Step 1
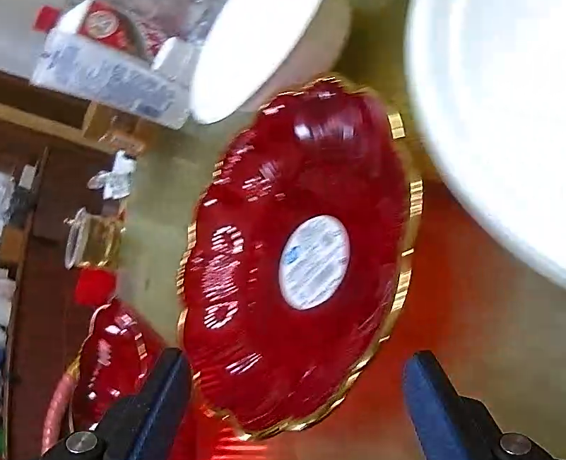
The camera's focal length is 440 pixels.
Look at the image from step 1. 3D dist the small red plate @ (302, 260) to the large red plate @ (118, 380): 7.2 inches
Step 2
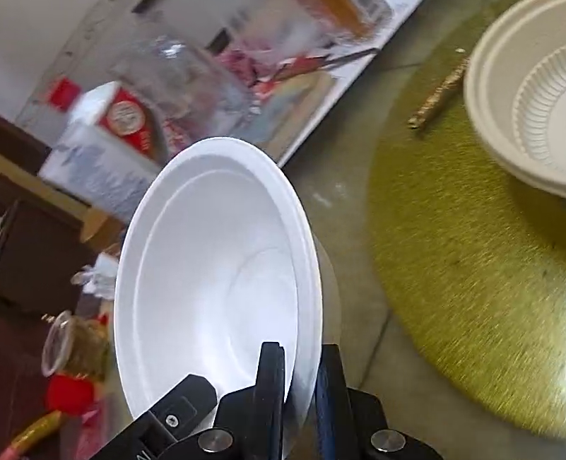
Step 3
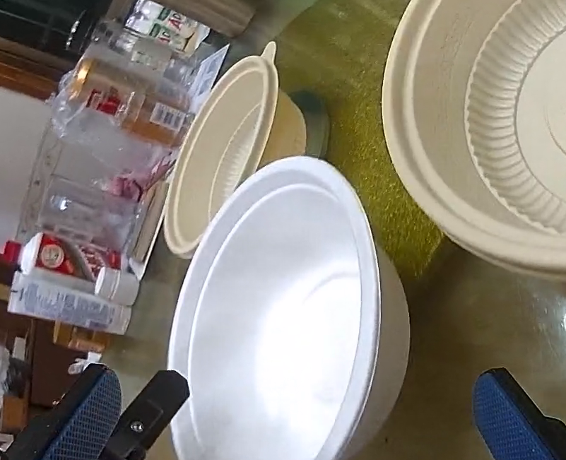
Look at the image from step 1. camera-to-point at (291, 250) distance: 8.2 inches
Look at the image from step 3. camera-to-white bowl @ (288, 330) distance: 8.4 inches
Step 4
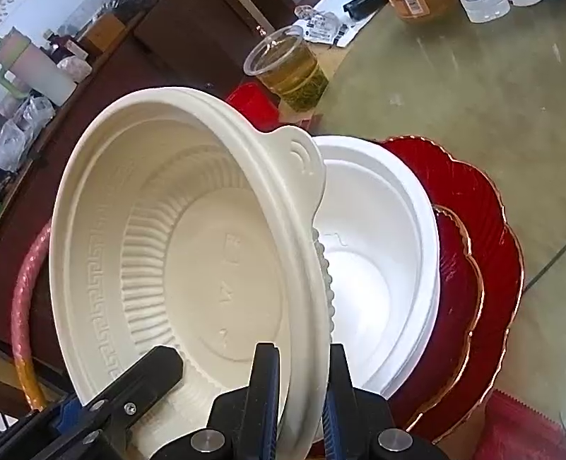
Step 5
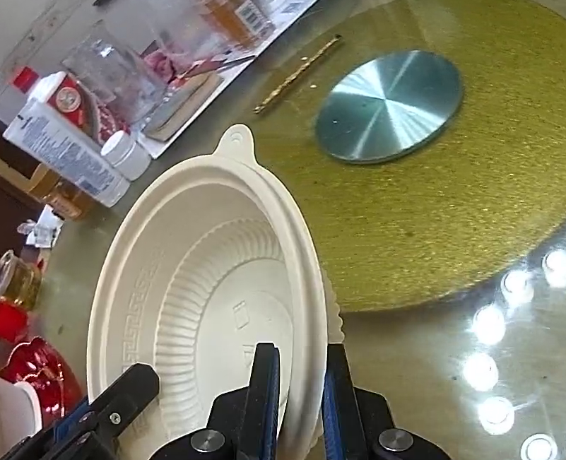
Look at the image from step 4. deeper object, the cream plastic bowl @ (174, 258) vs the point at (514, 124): The point at (514, 124)
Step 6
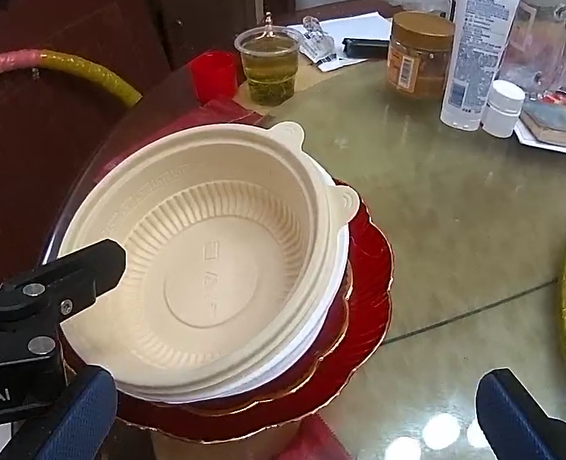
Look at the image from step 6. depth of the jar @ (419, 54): 15.5 inches
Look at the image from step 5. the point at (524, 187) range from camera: 8.7 inches
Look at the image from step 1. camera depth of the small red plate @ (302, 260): 7.9 inches
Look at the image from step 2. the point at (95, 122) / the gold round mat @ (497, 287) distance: 12.8 inches
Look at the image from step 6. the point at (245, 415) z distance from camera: 7.7 inches
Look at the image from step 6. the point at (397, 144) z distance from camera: 16.8 inches
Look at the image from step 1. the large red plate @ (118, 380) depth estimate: 11.4 inches
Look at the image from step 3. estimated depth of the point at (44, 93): 56.8 inches
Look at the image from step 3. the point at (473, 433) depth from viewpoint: 6.2 inches
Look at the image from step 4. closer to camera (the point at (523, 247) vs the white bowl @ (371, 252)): The white bowl @ (371, 252)
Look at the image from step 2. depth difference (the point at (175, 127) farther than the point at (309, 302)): 11.8 inches
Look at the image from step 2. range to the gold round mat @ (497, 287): 7.5 inches
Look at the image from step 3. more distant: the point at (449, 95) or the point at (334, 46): The point at (334, 46)
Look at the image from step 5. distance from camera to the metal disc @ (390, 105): 12.2 inches
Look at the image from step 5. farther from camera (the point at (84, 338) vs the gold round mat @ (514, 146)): The point at (84, 338)
